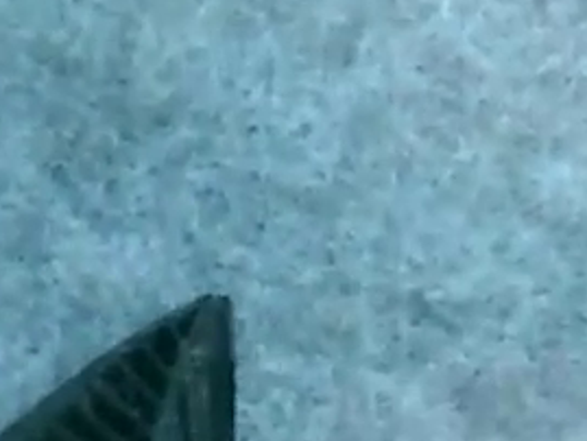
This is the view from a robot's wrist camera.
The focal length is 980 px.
Camera distance of the spot at pixel (101, 319)? Measure in inches. Leave out the unit.

4.8

Between the spot at pixel (127, 413) and the spot at pixel (542, 215), how far is it? Measure in inches. Leave out the unit.

2.3

Can you tell how far the spot at pixel (489, 129) is from the camera? Measure in inches. Leave out the unit.

4.8

Could you work out the distance between the spot at pixel (489, 129) and the spot at pixel (210, 208)? Measure in inches. Leave out the unit.

1.4

Give the depth of the spot at pixel (542, 215) relative to the camera. Measure in inches. Leave out the unit.

4.9

